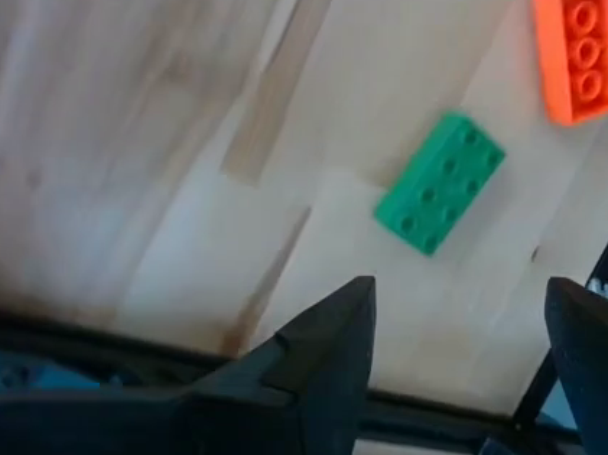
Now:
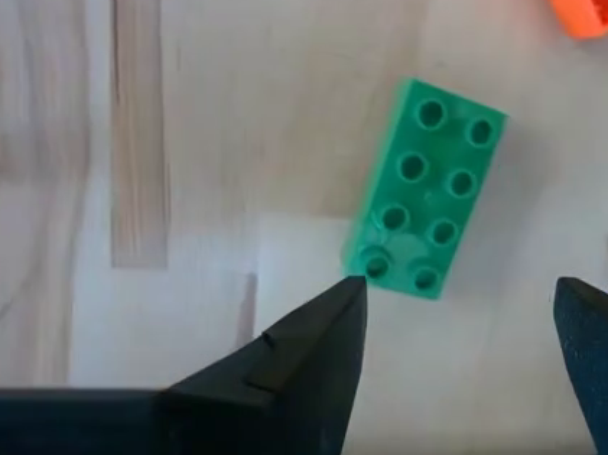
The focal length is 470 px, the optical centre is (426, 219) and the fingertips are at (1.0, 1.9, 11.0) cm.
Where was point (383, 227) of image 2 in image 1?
[420, 198]
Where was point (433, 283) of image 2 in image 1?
[433, 246]
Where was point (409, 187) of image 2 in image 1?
[442, 178]
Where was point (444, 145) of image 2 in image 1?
[470, 159]
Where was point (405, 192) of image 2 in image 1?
[439, 181]
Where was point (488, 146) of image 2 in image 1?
[491, 168]
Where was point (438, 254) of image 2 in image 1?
[442, 227]
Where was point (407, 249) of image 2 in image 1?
[428, 217]
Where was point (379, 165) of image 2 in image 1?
[426, 159]
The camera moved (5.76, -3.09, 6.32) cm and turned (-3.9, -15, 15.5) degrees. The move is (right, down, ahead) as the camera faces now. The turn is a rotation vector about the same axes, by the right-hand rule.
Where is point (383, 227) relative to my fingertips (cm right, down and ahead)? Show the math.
Same point in image 1: (420, 198)
Lens distortion: small
With the camera's turn undone = (420, 198) rotated by (3.9, 15, -15.5) degrees = (534, 150)
Disparity in x = 534 − 383 = 151 px
Pixels from centre = 534 − 426 = 108 px
Depth = (focal length × move right − pixels from centre × move ahead) ÷ disparity = (470 × 5.76 − 108 × 6.32) ÷ 151 = (2707.2 − 682.56) ÷ 151 = 2024.64 ÷ 151 = 13.4 cm
Right of the camera = (x − centre x) × depth ÷ focal length = (383 − 426) × 13.4 ÷ 470 = -1.2 cm
Down from the camera = (y − centre y) × depth ÷ focal length = (227 − 219) × 13.4 ÷ 470 = 0.2 cm
From the fingertips = (right, down, depth) − fingertips = (-1.2, 0.2, 13.4) − (1.0, 1.9, 11.0) = (-2.2, -1.7, 2.4) cm
Would closing now pinch that exact spot? no
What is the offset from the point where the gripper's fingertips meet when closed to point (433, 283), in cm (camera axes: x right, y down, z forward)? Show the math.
Same point in image 1: (433, 246)
Lens distortion: small
With the camera's turn undone = (433, 246) rotated by (3.9, 15, -15.5) degrees = (561, 195)
Disparity in x = 561 − 433 = 128 px
Pixels from centre = 561 − 426 = 135 px
Depth = (focal length × move right − pixels from centre × move ahead) ÷ disparity = (470 × 5.76 − 135 × 6.32) ÷ 128 = (2707.2 − 853.2) ÷ 128 = 1854 ÷ 128 = 14.5 cm
Right of the camera = (x − centre x) × depth ÷ focal length = (433 − 426) × 14.5 ÷ 470 = 0.2 cm
Down from the camera = (y − centre y) × depth ÷ focal length = (283 − 219) × 14.5 ÷ 470 = 2.0 cm
From the fingertips = (right, down, depth) − fingertips = (0.2, 2.0, 14.5) − (1.0, 1.9, 11.0) = (-0.8, 0.1, 3.5) cm
Would closing now pinch that exact spot? no
